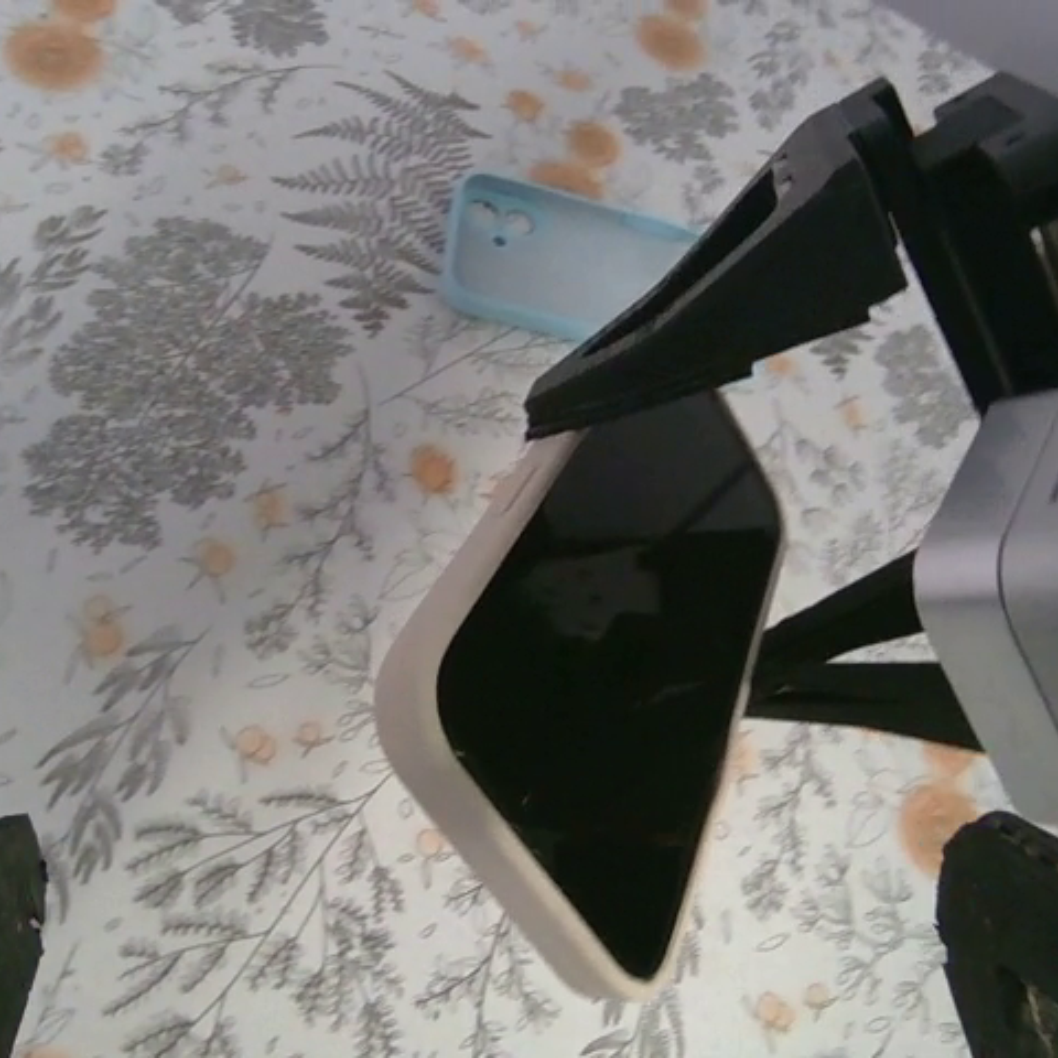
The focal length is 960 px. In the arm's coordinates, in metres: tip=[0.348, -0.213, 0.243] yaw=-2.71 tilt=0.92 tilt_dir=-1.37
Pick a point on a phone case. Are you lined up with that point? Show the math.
Phone case: at (558, 258)
Going straight down, the gripper lands at: (286, 950)
Error right in the image: about 0.103 m
Error up in the image: about 0.295 m
Image right, in the arm's axes = (cos(yaw), sin(yaw)) = (cos(-2.71), sin(-2.71)) = (-0.908, -0.418)
Image up, in the arm's axes = (-sin(yaw), cos(yaw)) = (0.418, -0.908)
Move = error right * image right + error up * image up = 0.103 * (-0.908, -0.418) + 0.295 * (0.418, -0.908) = (0.030, -0.311) m
New position = tip + move = (0.348, -0.213) + (0.030, -0.311) = (0.378, -0.524) m
Distance to move = sqrt(0.030^2 + (-0.311)^2) = 0.312 m
Lined up (within 0.02 m)? 0.312 >= 0.02, so no
